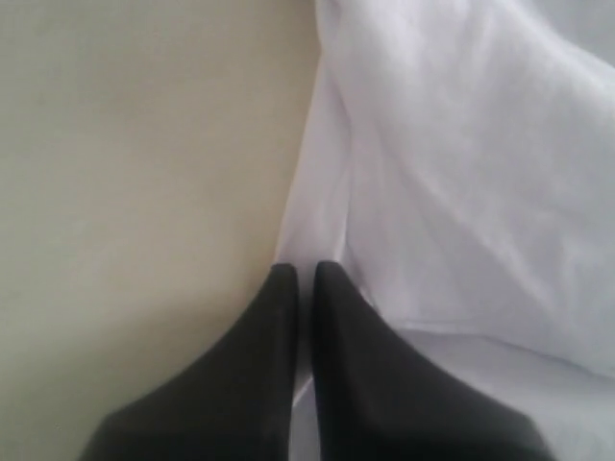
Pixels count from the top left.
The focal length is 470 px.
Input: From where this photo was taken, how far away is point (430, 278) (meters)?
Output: Maybe 0.141m.
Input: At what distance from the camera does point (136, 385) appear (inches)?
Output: About 4.6in from the camera.
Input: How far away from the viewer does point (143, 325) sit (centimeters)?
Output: Roughly 12.0cm.
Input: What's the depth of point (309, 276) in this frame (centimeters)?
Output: The camera is 13.2cm from point (309, 276).
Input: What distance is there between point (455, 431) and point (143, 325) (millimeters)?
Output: roughly 87mm
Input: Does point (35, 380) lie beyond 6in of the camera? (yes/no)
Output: no
